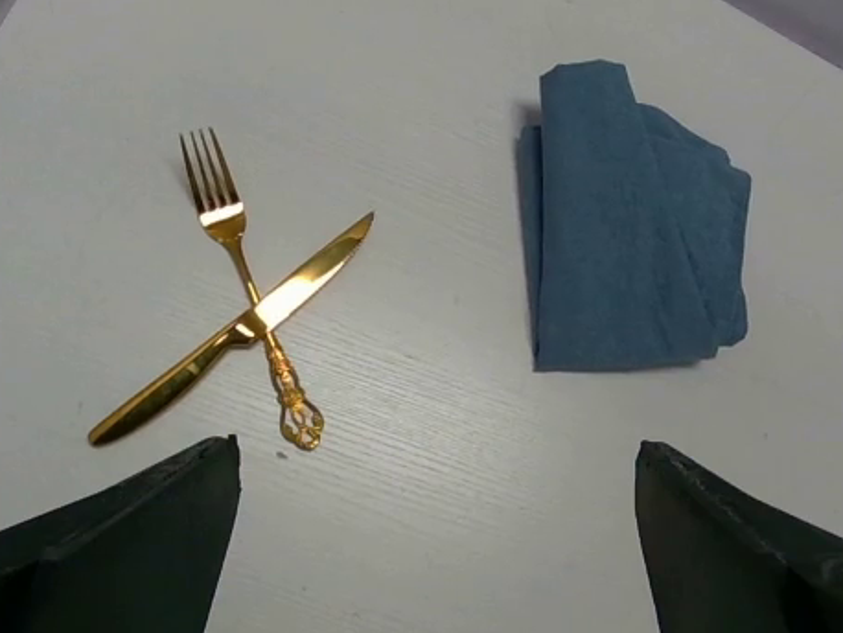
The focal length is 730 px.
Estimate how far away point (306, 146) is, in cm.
47.7
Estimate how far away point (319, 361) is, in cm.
45.1
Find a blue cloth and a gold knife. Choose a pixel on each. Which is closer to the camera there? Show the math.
Blue cloth: at (634, 203), depth: about 50.5 cm
Gold knife: at (302, 284), depth: about 45.3 cm
Depths: 45.3 < 50.5
Answer: gold knife
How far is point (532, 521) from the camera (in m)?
0.471
